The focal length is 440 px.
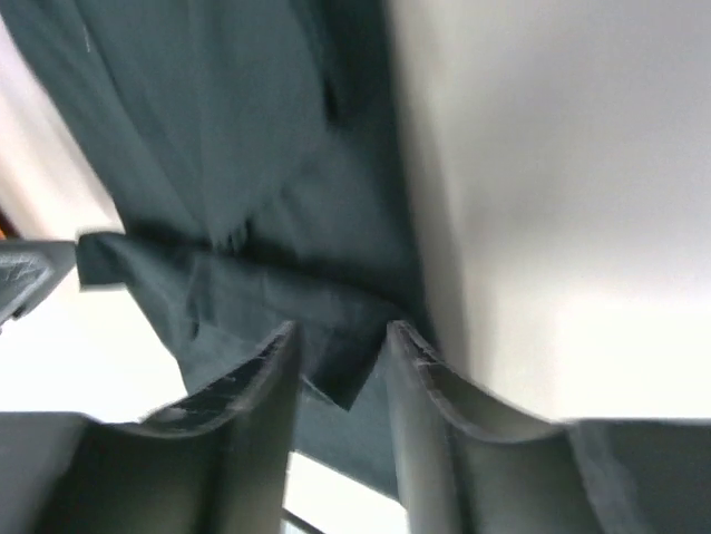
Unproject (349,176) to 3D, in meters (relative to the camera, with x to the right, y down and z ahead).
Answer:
(-0.002, -0.033, 0.162)

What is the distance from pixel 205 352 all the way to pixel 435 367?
26.3 cm

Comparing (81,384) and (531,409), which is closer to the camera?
(531,409)

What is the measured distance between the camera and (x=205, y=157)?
0.194 metres

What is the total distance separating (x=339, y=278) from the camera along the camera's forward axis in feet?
0.634

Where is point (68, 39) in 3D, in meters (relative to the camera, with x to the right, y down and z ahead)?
(-0.150, -0.119, 0.226)

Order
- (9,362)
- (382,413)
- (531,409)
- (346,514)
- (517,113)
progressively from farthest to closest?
(9,362) → (346,514) → (382,413) → (531,409) → (517,113)

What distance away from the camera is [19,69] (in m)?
0.297

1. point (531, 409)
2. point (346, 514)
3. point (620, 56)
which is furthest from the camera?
point (346, 514)

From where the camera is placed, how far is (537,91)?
0.402 ft

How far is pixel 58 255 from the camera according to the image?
293mm

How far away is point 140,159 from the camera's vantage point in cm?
24.5

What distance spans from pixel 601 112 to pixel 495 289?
74mm

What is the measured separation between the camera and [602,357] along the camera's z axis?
15.9cm

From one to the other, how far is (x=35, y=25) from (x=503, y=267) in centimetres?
27.4

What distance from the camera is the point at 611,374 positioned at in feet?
0.527

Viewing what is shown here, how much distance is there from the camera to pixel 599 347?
0.157 metres

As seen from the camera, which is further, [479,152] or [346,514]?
[346,514]

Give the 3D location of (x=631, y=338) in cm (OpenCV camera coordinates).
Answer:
(9.5, 2.4, 14.8)

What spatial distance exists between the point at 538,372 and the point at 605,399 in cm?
2.6

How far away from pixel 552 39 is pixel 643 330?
0.319 feet

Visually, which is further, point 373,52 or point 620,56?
point 373,52

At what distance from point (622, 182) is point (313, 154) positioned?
0.101 meters
